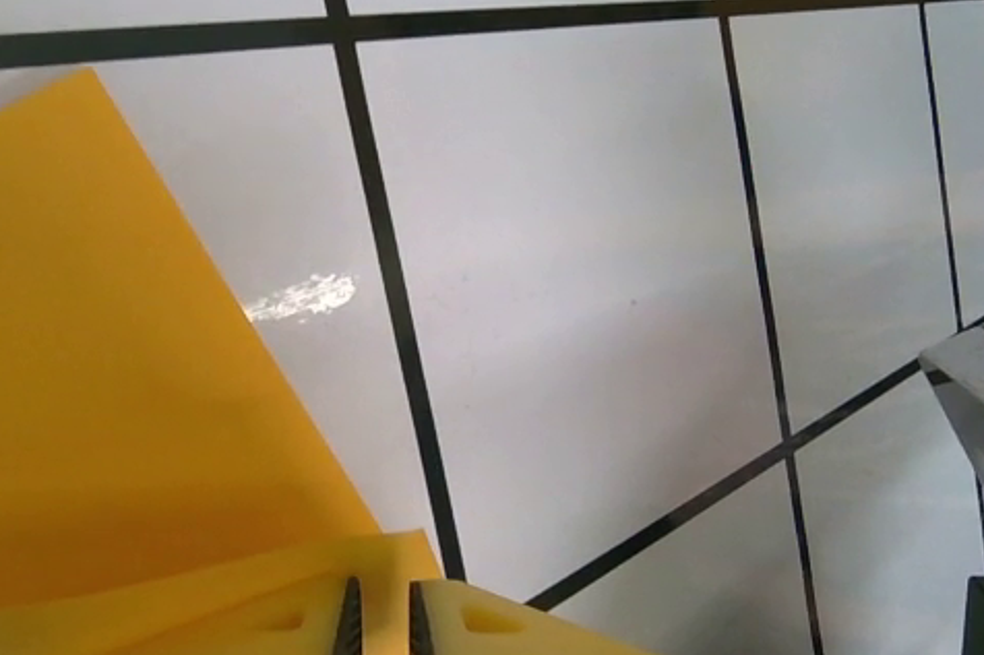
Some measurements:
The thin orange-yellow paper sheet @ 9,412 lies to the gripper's left.
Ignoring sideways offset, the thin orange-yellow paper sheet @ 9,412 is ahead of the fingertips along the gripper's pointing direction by 1.1 cm.
